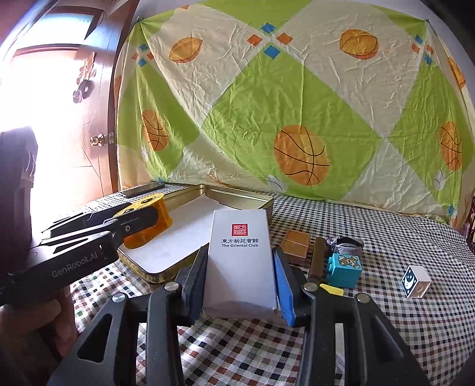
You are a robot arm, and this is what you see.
More than 70 mm wide: is that true of the white box located at (240, 284)? Write 1 for yes and 0 for no. 0
Compare the depth of the blue bear cube located at (345, 268) and the white box located at (240, 284). Which is farther? The blue bear cube.
